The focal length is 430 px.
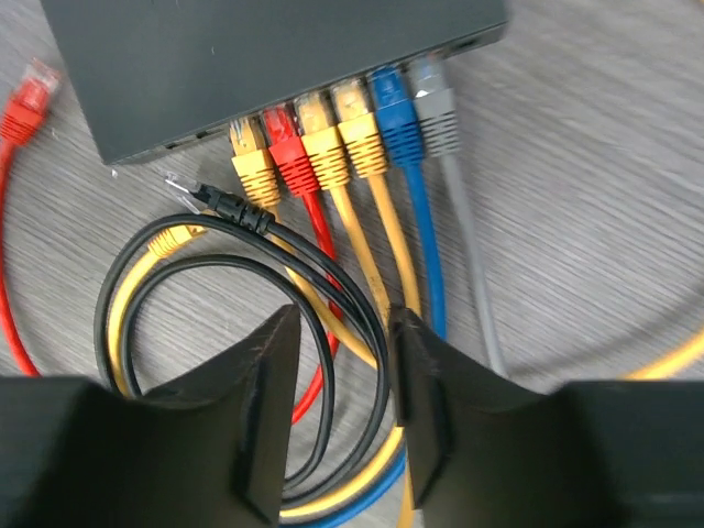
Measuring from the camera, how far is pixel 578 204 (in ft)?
0.531

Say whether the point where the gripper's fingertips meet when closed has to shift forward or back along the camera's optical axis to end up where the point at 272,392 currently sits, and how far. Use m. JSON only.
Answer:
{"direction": "back", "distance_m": 0.054}

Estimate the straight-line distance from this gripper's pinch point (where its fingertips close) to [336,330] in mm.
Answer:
34

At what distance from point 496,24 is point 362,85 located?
0.155ft

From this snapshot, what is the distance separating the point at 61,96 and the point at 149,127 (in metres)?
0.069

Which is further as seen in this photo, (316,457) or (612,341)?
(316,457)

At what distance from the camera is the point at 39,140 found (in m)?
0.201

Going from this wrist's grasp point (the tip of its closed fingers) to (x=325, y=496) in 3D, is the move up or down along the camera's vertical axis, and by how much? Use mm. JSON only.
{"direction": "down", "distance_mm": 98}

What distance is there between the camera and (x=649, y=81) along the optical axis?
0.485ft

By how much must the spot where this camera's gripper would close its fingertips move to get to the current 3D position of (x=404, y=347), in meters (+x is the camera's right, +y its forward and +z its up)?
(0.017, -0.031, -0.005)

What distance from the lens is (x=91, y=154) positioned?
197 millimetres

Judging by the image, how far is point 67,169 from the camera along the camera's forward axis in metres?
0.202

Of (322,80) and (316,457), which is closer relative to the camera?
(322,80)

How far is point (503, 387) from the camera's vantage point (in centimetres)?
7.8

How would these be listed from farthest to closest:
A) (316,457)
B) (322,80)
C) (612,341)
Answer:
(316,457), (612,341), (322,80)

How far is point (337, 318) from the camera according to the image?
0.183 meters

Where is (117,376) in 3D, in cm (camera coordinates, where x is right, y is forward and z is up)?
(-12.1, 21.8, -5.8)

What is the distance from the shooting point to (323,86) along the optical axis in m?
0.147

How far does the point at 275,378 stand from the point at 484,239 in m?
0.108

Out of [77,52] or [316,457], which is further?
[316,457]

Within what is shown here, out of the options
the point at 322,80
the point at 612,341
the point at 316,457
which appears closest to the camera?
the point at 322,80

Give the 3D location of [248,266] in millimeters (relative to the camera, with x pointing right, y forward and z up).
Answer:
(-46, 189, -1)

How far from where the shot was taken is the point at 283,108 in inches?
6.21

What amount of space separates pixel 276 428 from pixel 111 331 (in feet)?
0.484

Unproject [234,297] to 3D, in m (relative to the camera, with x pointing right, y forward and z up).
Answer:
(-0.055, 0.201, -0.016)

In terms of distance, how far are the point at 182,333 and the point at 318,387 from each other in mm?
74

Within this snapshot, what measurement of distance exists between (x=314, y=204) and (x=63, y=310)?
154 mm
